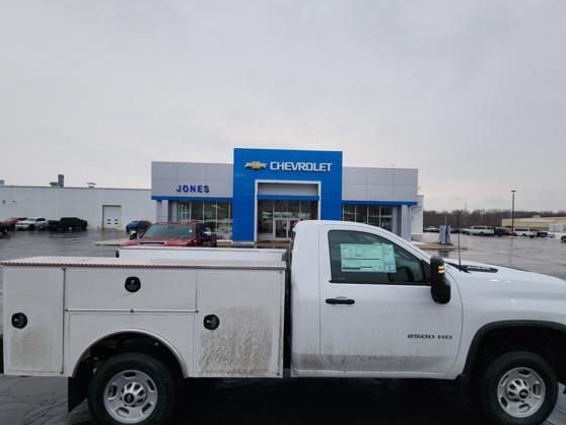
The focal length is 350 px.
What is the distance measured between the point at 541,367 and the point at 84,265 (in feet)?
14.7

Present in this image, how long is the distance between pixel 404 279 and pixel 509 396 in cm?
159

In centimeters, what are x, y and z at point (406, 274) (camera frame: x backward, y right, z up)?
(-350, 125, -63)

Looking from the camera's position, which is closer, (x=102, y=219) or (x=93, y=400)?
(x=93, y=400)

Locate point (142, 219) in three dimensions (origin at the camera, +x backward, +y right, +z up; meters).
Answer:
(-55.57, -22.05, -1.16)

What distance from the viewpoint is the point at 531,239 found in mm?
54185

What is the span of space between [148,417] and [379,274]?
8.59 ft

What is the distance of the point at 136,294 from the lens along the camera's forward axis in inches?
128

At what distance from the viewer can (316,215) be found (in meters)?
29.5

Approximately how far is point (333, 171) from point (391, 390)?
24.9m

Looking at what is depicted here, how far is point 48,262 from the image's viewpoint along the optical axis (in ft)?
10.9

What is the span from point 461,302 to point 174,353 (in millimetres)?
2798

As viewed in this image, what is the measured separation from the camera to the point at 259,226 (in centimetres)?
3002

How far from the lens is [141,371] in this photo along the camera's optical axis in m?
3.27

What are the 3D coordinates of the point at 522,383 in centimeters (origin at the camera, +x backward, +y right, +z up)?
(-342, 242, -173)

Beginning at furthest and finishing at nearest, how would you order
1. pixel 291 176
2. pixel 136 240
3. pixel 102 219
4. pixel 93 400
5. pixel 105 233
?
pixel 102 219
pixel 105 233
pixel 291 176
pixel 136 240
pixel 93 400

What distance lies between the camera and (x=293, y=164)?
28.4 meters

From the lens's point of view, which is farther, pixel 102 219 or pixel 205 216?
pixel 102 219

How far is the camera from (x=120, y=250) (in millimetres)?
4490

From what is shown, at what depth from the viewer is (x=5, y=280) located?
325 centimetres

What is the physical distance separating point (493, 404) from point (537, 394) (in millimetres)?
483

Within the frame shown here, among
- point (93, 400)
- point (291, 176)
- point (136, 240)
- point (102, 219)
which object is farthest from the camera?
point (102, 219)

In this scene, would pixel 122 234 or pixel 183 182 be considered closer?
pixel 183 182
